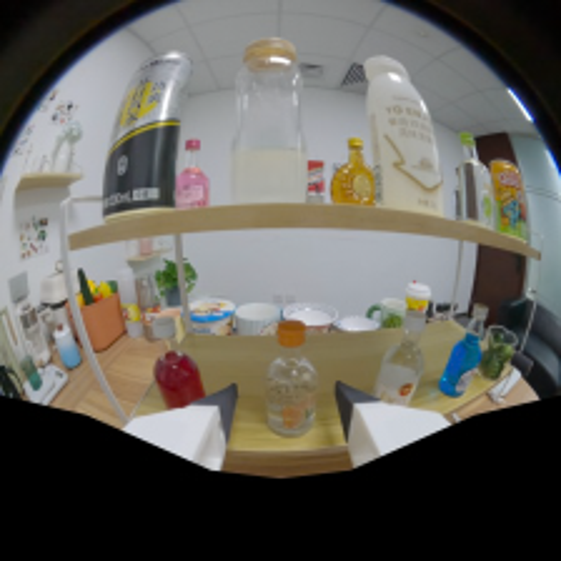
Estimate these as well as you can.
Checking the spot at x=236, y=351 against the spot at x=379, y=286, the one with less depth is the spot at x=236, y=351.
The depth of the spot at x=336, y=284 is 205 centimeters.
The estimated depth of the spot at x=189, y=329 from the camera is 32 centimeters.
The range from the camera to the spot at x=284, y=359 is 14 centimeters.
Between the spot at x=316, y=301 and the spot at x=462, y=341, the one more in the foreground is the spot at x=462, y=341.
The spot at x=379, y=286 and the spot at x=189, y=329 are 209 centimeters apart.
